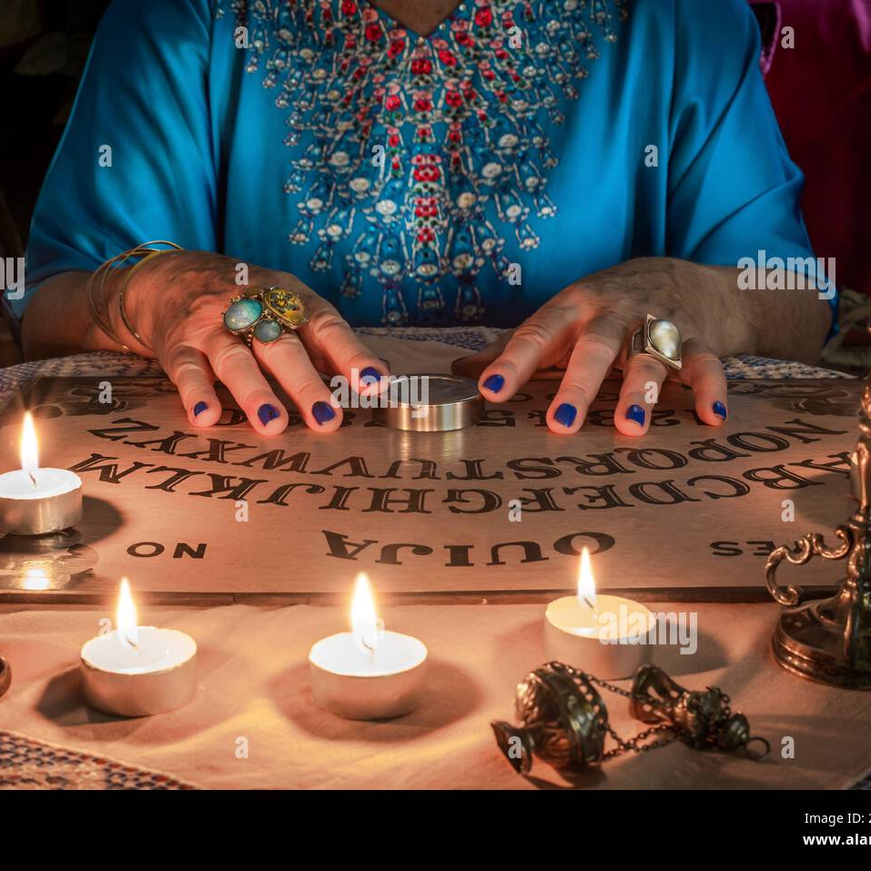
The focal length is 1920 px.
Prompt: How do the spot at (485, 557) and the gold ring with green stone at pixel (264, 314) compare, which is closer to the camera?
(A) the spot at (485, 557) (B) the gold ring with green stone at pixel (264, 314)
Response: A

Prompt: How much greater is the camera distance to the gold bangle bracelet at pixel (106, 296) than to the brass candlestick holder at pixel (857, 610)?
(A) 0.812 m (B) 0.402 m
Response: B

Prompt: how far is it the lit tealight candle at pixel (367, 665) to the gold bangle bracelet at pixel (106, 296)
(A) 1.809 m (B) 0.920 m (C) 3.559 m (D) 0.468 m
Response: D

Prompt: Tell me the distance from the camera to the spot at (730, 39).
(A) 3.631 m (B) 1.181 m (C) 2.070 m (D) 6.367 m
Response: B

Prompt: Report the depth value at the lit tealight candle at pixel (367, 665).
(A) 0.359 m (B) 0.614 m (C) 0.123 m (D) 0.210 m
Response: B

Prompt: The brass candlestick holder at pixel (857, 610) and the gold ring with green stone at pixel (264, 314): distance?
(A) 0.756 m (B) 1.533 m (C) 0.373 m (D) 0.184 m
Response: C

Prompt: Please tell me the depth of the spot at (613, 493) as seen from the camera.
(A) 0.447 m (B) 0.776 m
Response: B

